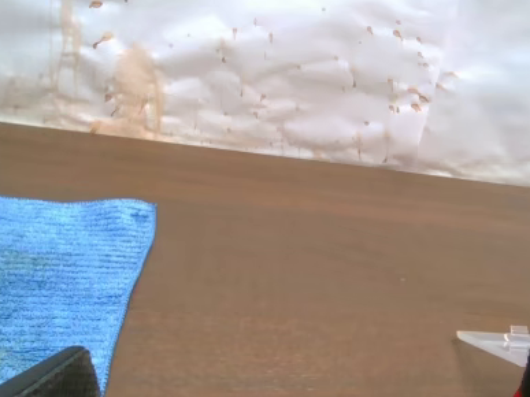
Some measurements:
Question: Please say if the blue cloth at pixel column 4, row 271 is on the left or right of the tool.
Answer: left

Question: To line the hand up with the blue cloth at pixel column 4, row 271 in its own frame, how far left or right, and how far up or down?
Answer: left by 244 mm, then down by 124 mm

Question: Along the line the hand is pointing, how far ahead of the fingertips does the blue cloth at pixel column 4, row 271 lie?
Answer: around 202 mm

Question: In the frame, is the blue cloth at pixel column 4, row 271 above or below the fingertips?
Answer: above

